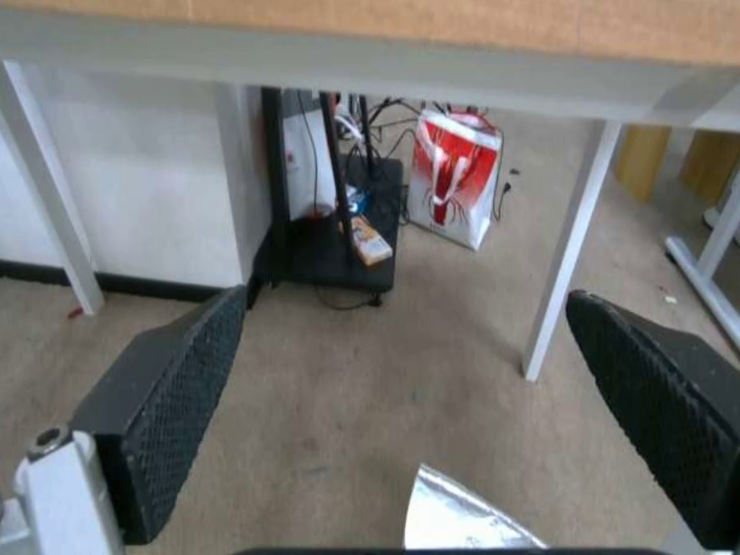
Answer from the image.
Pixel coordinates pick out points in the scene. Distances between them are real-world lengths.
Calculate the distance from pixel 491,390 to pixel 317,305. Reply in plain English.
Estimated: 51.7 centimeters.
Calculate the distance from pixel 438,249 to pixel 24,288. Reply in plain English.
Estimated: 129.4 centimeters.
Calculate the distance from pixel 148,306 to pixel 487,301. Reply in plain English.
Estimated: 101.0 centimeters.
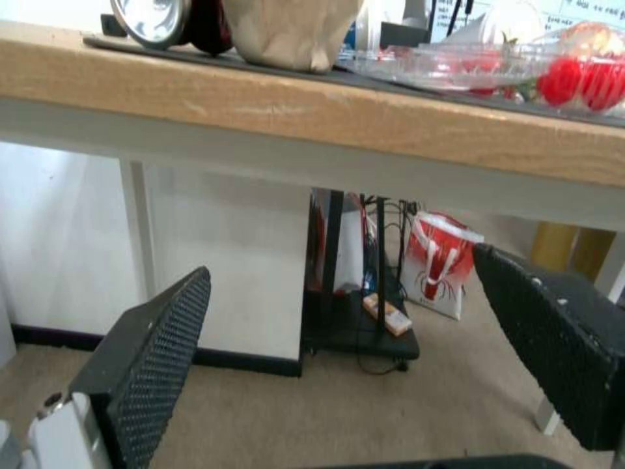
Calculate the distance from pixel 17,216 to pixel 585,419. Reply in plain English.
Estimated: 119.9 centimeters.
Calculate the distance from pixel 32,276 to pixel 206,75. Reply in plain English.
Estimated: 110.8 centimeters.
Calculate the distance from pixel 109,234 to pixel 371,39. Reply in plain English.
Estimated: 85.1 centimeters.
